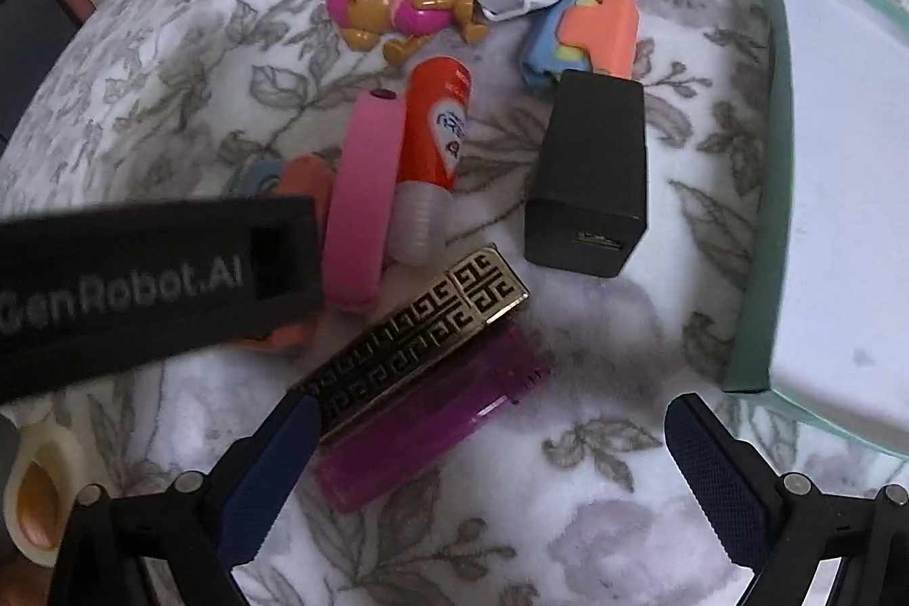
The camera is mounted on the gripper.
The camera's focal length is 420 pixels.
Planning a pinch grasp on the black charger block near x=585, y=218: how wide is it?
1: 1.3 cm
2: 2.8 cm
2
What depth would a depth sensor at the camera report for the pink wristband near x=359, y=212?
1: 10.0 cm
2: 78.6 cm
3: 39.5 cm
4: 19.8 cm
1
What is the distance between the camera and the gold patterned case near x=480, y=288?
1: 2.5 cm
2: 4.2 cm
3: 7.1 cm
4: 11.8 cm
4
